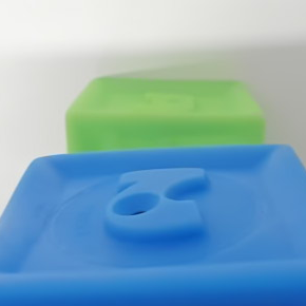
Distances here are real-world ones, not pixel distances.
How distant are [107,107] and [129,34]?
0.145 ft

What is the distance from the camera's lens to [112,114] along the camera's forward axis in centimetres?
14.2

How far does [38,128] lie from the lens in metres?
0.196

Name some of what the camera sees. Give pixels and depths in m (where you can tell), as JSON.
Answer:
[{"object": "green cube", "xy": [164, 115], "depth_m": 0.142}, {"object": "blue cube", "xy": [167, 268]}]

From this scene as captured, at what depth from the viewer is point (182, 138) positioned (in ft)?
0.462

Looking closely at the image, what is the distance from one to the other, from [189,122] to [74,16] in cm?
6.9

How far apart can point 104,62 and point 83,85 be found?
11 mm

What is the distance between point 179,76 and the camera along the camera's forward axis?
18.9cm

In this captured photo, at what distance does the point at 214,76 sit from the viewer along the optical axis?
0.617ft

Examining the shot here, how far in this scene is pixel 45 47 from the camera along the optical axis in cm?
18.8

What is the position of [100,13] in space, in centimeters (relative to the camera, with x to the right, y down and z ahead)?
(-1.8, -4.8, 18.4)

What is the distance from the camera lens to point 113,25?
0.185 metres

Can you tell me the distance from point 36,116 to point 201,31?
6.6cm

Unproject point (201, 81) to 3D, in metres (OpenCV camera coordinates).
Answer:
(0.017, -0.025, 0.187)

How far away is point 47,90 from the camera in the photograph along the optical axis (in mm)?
192

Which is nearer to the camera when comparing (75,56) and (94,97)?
(94,97)

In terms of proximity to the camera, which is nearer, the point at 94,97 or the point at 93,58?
the point at 94,97
